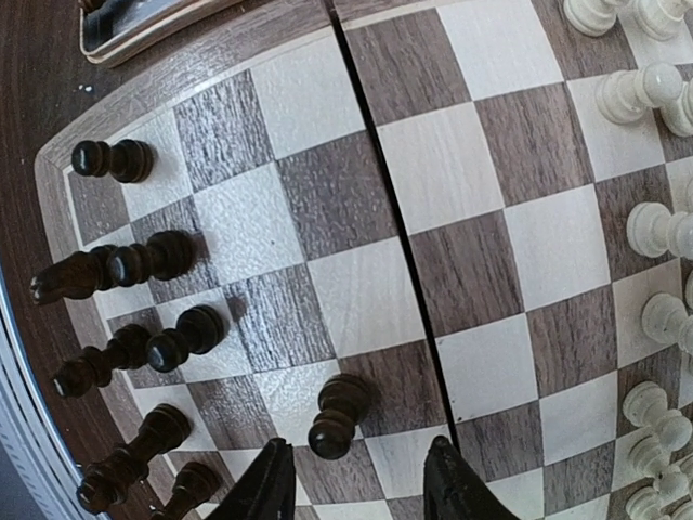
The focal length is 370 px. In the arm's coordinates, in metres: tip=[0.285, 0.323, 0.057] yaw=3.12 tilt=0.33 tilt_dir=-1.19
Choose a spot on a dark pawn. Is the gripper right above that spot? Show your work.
Dark pawn: pixel (344, 394)
Going straight down, the gripper lands at: (365, 421)
Gap right in the picture ≈ -0.004 m
Gap up in the picture ≈ 0.014 m
Picture right, in the arm's axes = (cos(yaw), sin(yaw)) = (cos(3.12), sin(3.12)) = (-1.000, 0.022)
Picture up, in the arm's axes = (-sin(yaw), cos(yaw)) = (-0.022, -1.000)
Move = gap right × picture right + gap up × picture up = -0.004 × (-1.000, 0.022) + 0.014 × (-0.022, -1.000) = (0.004, -0.014) m
Target = tip + move = (0.285, 0.323) + (0.004, -0.014) = (0.289, 0.309) m
Length of the move = √(0.004² + (-0.014)²) = 0.015 m
Lined up (within 0.02 m)? 0.015 < 0.02, so yes
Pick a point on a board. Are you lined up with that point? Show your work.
Board: pixel (448, 210)
Going straight down, the gripper lands at: (365, 421)
Gap right in the picture ≈ 0.025 m
Gap up in the picture ≈ 0.066 m
Picture right, in the arm's axes = (cos(yaw), sin(yaw)) = (cos(3.12), sin(3.12)) = (-1.000, 0.022)
Picture up, in the arm's axes = (-sin(yaw), cos(yaw)) = (-0.022, -1.000)
Move = gap right × picture right + gap up × picture up = 0.025 × (-1.000, 0.022) + 0.066 × (-0.022, -1.000) = (-0.026, -0.065) m
Target = tip + move = (0.285, 0.323) + (-0.026, -0.065) = (0.259, 0.258) m
Length of the move = √((-0.026)² + (-0.065)²) = 0.070 m
Lined up (within 0.02 m)? 0.070 ≥ 0.02, so no
